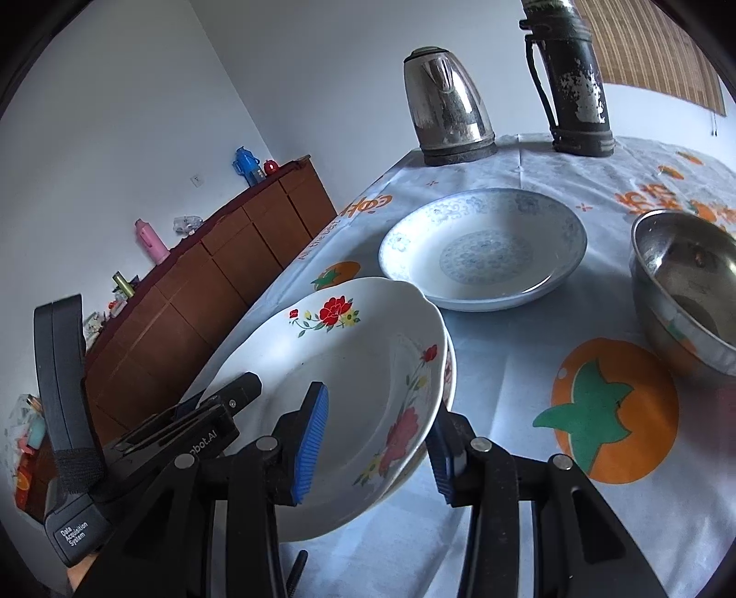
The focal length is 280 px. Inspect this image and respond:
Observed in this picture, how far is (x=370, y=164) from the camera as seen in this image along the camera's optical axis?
195.8 centimetres

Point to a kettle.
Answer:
(444, 106)

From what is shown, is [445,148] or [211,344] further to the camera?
[211,344]

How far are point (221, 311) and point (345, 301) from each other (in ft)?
5.824

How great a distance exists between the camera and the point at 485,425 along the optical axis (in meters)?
0.134

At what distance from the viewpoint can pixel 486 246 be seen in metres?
0.237

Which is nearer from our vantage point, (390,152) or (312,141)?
(390,152)

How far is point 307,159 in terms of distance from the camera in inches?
81.83

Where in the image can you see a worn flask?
(573,78)

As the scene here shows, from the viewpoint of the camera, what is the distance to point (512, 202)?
0.799 feet

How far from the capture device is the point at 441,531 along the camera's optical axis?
102 mm

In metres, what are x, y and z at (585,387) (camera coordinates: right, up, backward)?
(0.119, -0.039, -0.120)

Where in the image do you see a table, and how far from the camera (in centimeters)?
[506, 368], 15.2 centimeters

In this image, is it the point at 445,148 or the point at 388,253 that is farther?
the point at 445,148

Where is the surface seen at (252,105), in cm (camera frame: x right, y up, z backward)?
(-107.0, 190.8, -185.7)

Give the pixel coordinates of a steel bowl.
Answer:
(686, 285)

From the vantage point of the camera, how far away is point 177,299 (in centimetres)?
141.0

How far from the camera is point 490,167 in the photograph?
1.277ft

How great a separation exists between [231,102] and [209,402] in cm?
282.0

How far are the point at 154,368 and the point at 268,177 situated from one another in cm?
167.5

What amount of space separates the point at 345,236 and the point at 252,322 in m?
0.166
